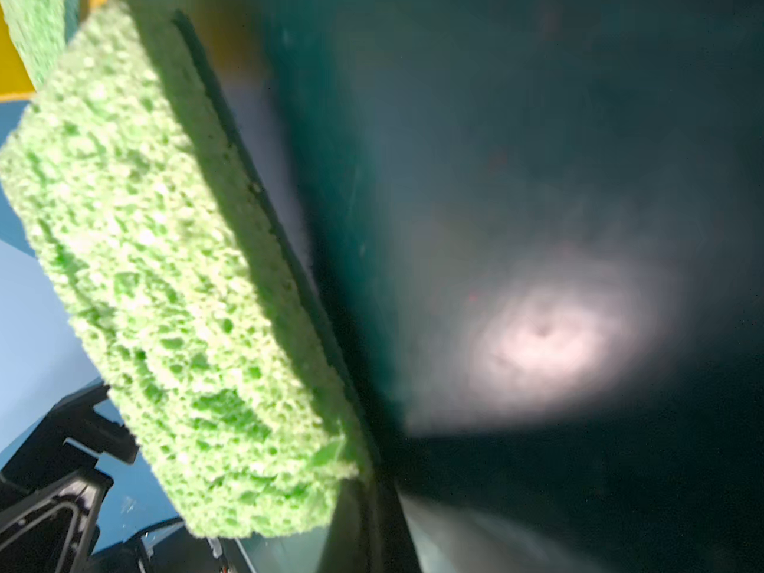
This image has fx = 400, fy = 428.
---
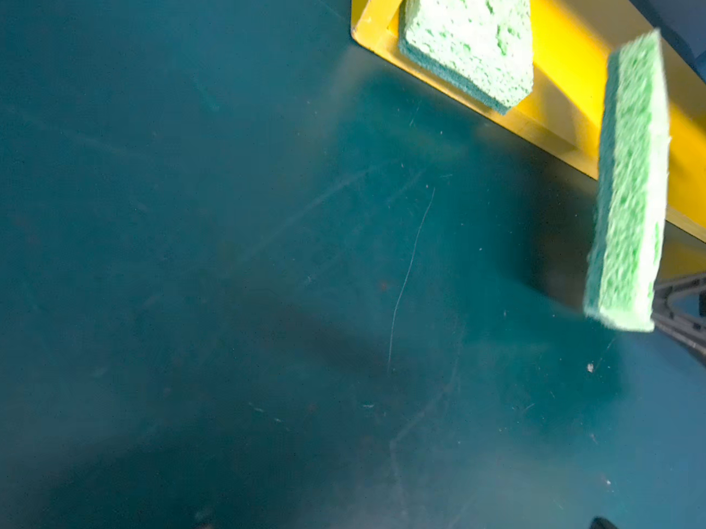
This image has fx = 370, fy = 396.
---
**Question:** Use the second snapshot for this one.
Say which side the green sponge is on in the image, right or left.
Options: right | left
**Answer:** right

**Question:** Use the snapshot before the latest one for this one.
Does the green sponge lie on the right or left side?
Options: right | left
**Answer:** left

